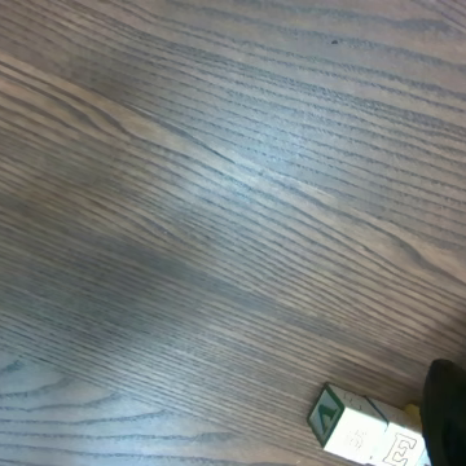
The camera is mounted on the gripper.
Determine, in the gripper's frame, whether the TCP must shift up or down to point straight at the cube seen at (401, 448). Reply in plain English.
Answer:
To aim directly at the cube seen at (401, 448), the end effector must shift, in its own frame, down.
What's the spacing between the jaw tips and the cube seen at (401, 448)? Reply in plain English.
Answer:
The cube seen at (401, 448) is located 22.3 centimetres from the end effector's fingertips.
